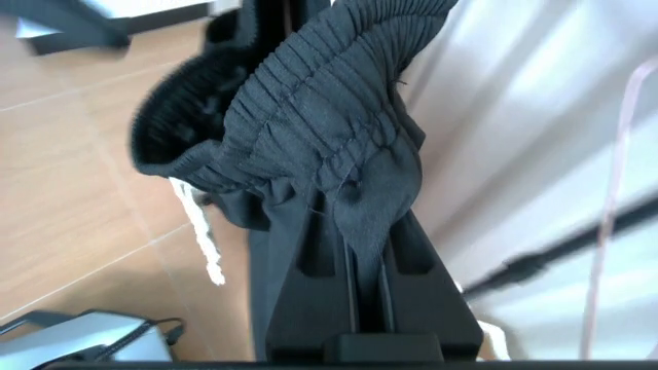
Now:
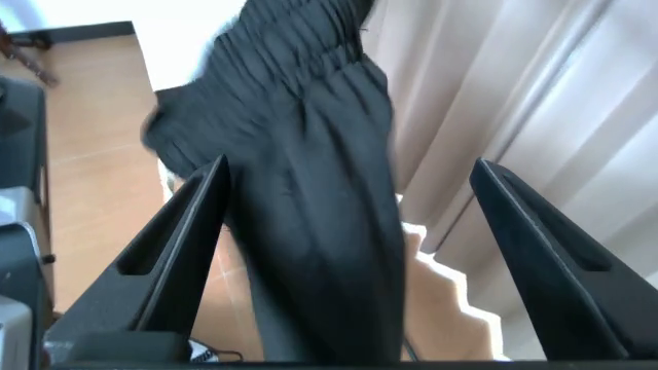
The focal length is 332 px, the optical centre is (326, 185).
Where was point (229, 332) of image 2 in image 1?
[167, 300]
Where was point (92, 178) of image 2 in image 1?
out of view
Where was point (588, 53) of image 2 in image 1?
out of view
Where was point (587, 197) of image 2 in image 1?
[492, 127]
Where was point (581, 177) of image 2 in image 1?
[487, 108]
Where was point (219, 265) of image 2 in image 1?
[145, 232]
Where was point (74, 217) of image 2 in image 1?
out of view
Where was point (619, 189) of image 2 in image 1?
[517, 118]
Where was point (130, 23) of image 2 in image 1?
out of view
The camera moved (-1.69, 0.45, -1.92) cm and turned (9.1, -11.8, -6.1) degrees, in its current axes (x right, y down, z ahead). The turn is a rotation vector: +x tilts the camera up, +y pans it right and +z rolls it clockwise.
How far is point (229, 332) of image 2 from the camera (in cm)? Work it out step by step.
In image 1: (167, 300)
Lens distortion: small
With the camera's turn undone = (167, 300) rotated by (-9.1, 11.8, 6.1) degrees = (224, 337)
Parallax in x = 224 - 229 = -5 px, too small to triangulate
Depth by eye: about 112.1 cm
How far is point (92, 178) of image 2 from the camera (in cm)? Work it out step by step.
In image 1: out of view, so can't triangulate
Depth by eye: about 140.3 cm
